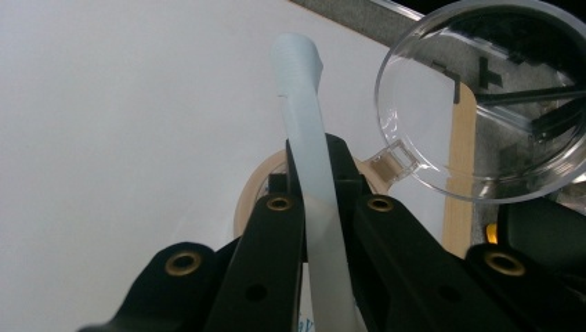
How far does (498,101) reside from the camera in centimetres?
119.7

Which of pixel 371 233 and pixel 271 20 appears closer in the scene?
pixel 371 233

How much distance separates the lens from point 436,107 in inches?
12.54

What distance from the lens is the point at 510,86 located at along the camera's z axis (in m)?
1.249

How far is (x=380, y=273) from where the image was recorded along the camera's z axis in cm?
6.3

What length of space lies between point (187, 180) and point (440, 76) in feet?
0.955

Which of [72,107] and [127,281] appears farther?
[72,107]

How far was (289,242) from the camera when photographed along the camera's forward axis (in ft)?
0.214

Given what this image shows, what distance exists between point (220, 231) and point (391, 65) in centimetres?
16.0

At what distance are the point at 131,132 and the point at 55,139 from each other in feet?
0.162

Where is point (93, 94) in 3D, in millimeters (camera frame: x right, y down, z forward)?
(-155, -55, 230)

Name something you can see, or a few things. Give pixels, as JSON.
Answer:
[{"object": "clear round plastic lid", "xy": [485, 104]}, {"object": "thin white translucent strip", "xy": [304, 116]}]

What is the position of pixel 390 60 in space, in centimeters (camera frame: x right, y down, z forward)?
(4.0, -4.3, 12.2)

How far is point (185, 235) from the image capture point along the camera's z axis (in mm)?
211

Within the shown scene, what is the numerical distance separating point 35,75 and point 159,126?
0.098m

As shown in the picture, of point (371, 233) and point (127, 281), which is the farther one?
point (127, 281)

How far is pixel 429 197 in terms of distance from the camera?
0.916 ft

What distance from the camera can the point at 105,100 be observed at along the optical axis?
0.758 ft
